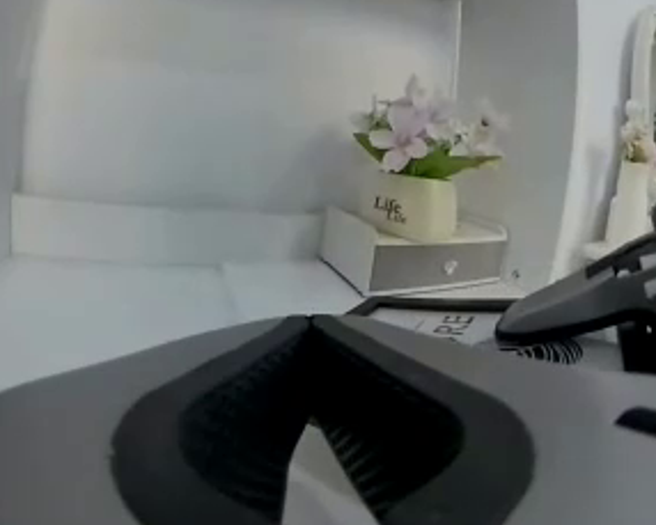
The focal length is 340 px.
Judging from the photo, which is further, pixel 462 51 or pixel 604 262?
pixel 462 51

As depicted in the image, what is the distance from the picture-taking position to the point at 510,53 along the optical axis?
1.429 ft

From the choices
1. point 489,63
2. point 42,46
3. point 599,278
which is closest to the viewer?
point 599,278

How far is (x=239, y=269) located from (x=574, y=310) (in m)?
0.372

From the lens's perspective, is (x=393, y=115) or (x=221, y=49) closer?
(x=393, y=115)

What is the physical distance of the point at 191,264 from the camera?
0.457 meters

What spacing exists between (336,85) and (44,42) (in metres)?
0.429

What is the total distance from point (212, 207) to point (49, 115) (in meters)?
0.259

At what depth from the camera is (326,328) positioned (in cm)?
10.8

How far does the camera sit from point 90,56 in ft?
1.101

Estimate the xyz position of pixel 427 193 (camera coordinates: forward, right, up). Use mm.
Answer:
(397, 118, 77)

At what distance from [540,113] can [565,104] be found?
41 millimetres

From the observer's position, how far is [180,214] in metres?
0.432

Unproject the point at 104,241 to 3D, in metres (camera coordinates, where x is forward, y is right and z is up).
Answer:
(0.404, -0.286, 0.012)

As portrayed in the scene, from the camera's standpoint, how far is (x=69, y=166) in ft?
1.244

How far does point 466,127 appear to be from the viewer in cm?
39.7

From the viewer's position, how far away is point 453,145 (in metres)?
0.390

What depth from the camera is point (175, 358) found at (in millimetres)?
87

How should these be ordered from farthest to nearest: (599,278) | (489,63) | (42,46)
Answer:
(489,63), (42,46), (599,278)

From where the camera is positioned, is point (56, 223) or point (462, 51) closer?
point (56, 223)

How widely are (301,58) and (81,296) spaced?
426 millimetres

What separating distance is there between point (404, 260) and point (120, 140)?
398 millimetres

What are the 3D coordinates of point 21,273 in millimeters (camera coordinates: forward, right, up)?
(327, -346, -38)
